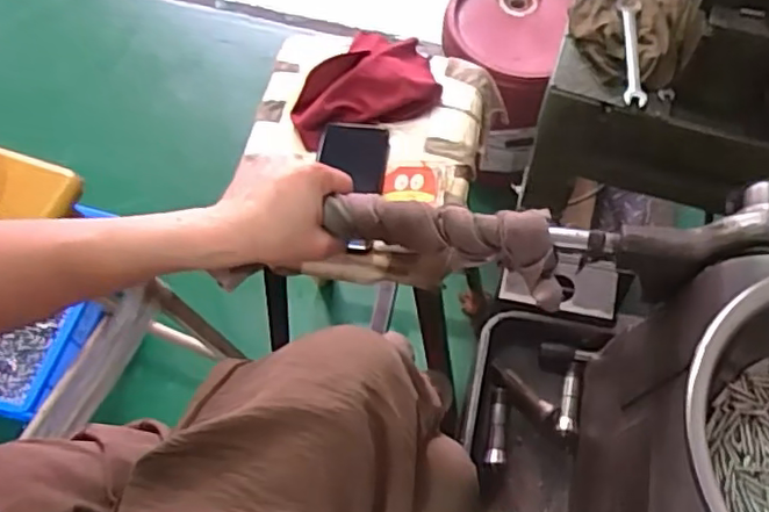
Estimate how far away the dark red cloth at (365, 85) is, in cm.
80.6
